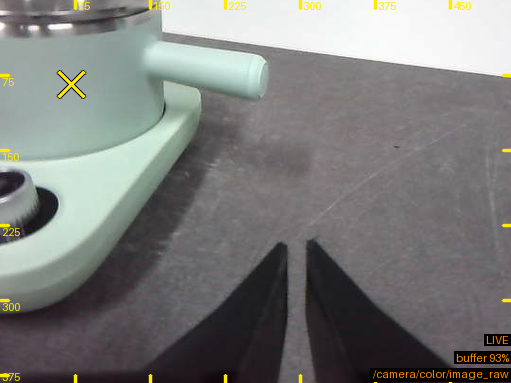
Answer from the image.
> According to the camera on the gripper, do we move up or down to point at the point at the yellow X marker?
up
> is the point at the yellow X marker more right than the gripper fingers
nope
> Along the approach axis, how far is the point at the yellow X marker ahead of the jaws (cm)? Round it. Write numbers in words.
sixteen centimetres
